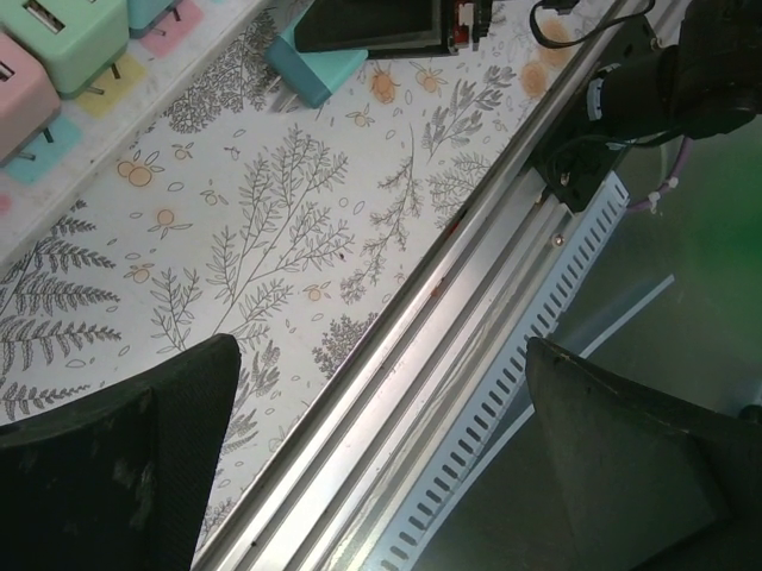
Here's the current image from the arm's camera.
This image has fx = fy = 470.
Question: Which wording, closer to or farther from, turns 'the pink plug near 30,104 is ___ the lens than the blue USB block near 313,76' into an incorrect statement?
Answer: farther from

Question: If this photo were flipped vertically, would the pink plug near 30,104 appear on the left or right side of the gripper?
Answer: left

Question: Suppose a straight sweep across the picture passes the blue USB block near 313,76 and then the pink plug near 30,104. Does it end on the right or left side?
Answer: left

